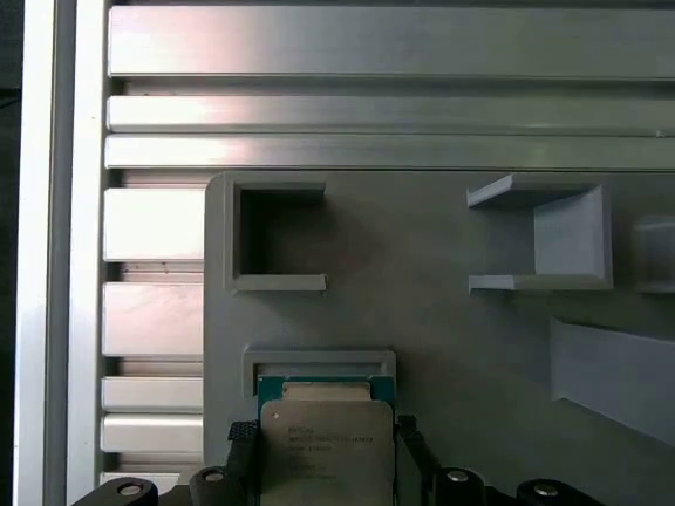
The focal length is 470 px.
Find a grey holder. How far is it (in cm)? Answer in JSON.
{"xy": [570, 212], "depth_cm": 16.5}
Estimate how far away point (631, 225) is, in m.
0.190
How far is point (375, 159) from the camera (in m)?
0.198
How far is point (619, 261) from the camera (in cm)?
18.9
